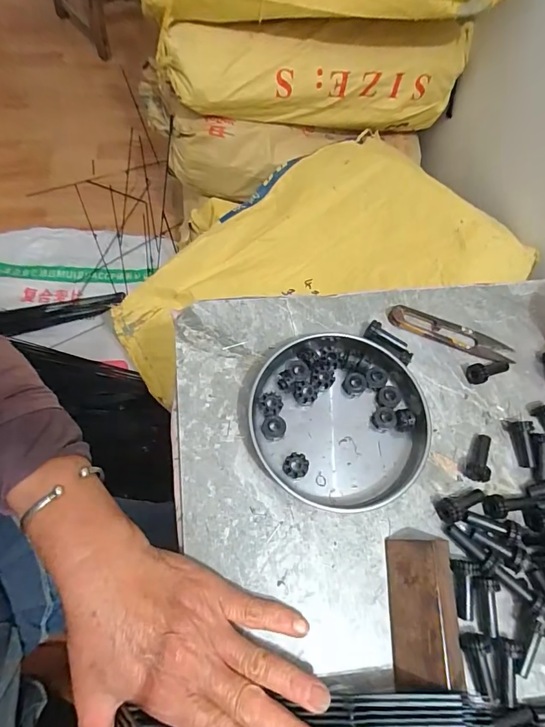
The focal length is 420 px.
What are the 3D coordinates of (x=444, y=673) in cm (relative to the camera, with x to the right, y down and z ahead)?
(10.8, 19.4, 26.3)

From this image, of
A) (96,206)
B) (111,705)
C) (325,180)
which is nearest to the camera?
(111,705)

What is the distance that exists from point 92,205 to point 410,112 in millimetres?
1138

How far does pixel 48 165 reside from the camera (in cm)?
161.0

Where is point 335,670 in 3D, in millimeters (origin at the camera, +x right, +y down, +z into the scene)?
(42, 204, 279)

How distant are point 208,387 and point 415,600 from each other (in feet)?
0.722

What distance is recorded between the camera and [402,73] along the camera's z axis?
88.8 centimetres

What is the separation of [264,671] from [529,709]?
17.8 centimetres

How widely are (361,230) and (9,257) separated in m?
1.206

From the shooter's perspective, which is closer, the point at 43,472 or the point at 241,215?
the point at 43,472

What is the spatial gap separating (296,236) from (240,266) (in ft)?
0.436

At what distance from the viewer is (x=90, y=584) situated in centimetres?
25.6

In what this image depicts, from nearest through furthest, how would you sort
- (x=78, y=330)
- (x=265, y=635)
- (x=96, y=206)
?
(x=265, y=635) < (x=78, y=330) < (x=96, y=206)

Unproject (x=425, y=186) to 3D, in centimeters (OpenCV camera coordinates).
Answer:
(28.9, -33.3, 79.1)

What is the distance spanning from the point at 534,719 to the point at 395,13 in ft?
3.263

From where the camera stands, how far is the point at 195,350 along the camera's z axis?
371mm

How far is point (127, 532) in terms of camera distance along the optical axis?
280mm

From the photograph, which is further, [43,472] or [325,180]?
[325,180]

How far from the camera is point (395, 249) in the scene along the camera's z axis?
824 millimetres

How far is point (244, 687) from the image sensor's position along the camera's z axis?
252 millimetres

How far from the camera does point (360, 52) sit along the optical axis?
2.802 feet

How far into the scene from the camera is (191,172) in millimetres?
1007
